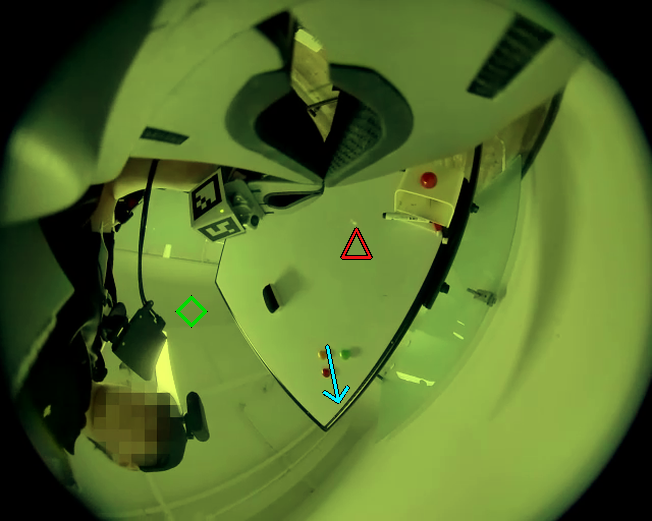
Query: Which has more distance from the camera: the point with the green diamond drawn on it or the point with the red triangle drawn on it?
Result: The point with the green diamond drawn on it
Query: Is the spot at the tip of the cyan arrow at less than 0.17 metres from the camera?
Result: No
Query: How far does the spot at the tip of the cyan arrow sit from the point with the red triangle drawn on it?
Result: Roughly 0.492 metres
